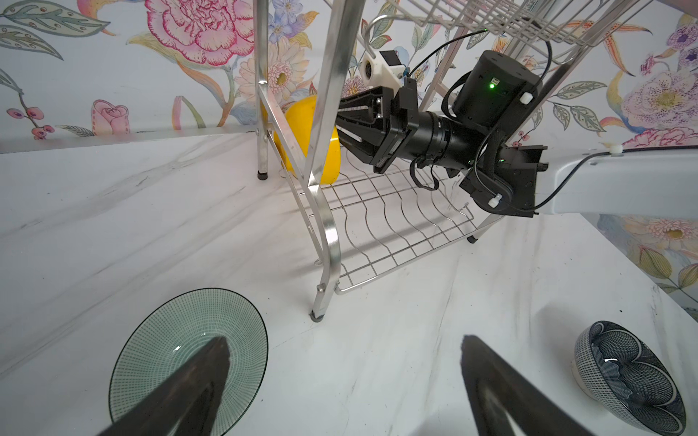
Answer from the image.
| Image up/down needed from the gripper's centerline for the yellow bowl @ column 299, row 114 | Up. |
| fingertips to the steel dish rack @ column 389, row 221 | 33.7 centimeters. |
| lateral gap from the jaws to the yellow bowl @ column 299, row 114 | 5.2 centimeters left. |
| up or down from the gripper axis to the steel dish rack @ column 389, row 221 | Down. |
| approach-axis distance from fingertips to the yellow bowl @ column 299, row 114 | 25.3 centimeters. |
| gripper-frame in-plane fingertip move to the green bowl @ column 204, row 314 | 13.6 centimeters left, then 10.5 centimeters down. |
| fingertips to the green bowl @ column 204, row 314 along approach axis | 11.3 centimeters. |
